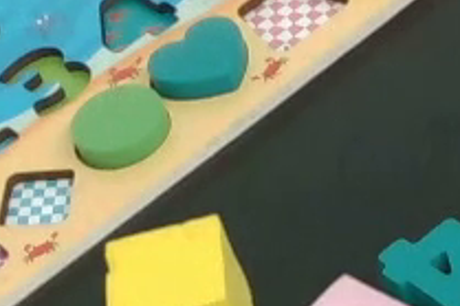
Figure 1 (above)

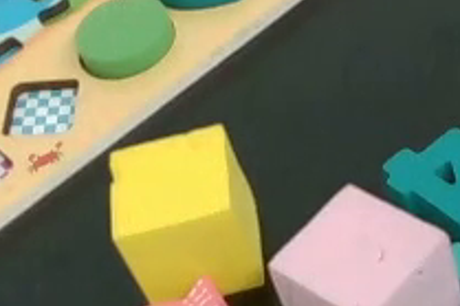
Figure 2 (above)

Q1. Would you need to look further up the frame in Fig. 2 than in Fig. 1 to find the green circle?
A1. yes

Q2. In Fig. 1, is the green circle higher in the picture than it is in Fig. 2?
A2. no

